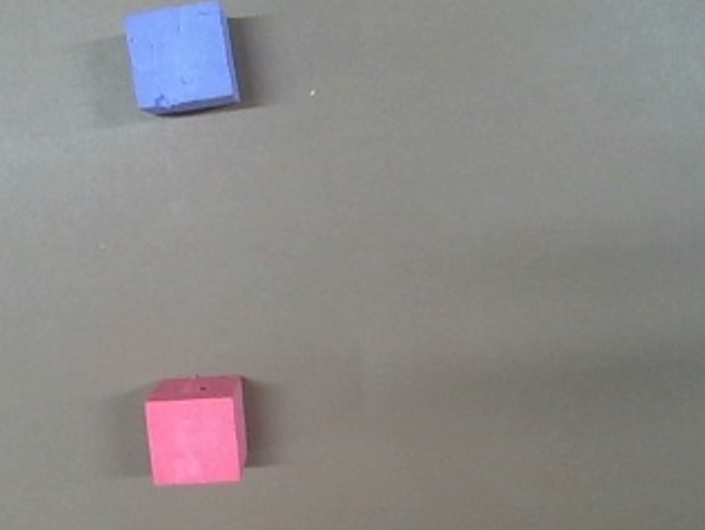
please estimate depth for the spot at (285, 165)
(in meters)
I'd estimate 0.604 m.
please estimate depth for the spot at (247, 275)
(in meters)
I'd estimate 0.610 m.
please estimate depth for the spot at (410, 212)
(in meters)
I'd estimate 0.612 m.
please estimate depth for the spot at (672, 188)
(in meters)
I'd estimate 0.619 m.
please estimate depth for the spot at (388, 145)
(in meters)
I'd estimate 0.606 m.
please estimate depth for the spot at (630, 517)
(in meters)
I'd estimate 0.644 m.
